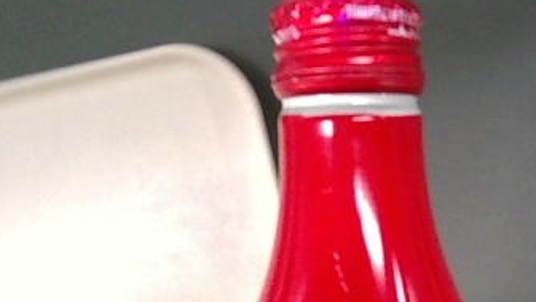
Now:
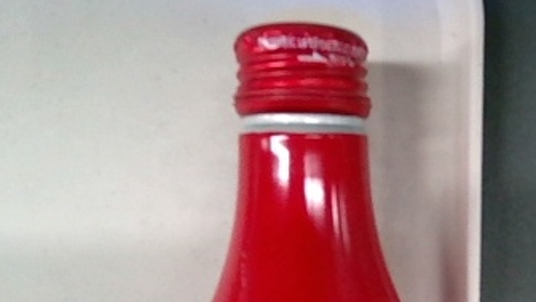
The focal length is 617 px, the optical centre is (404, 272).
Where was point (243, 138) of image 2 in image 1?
moved
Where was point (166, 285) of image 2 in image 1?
[126, 281]
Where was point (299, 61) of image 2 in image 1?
moved
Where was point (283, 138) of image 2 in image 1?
moved
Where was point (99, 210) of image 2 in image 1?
[79, 245]
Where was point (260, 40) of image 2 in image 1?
moved
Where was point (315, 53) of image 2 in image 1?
moved
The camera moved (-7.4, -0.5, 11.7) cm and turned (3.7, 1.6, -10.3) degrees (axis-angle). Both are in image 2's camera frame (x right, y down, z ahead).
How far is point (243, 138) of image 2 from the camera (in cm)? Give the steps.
In image 1: it moved, so can't triangulate
Estimated depth ≈ 12.7 cm
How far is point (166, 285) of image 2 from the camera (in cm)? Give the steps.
In image 1: (126, 281)
Lens distortion: small
With the camera's turn undone = (126, 281) rotated by (-3.7, -1.6, 10.3) degrees = (104, 269)
Disparity in x = 104 - 166 = -62 px
Pixels from centre = 104 - 404 = -300 px
Depth = (focal length · move right - pixels from centre · move ahead) / disparity = (617 · (-7.4) - (-300) · 11.7) / (-62) = (-4565.8 - (-3510)) / (-62) = -1055.8 / (-62) = 17.0 cm
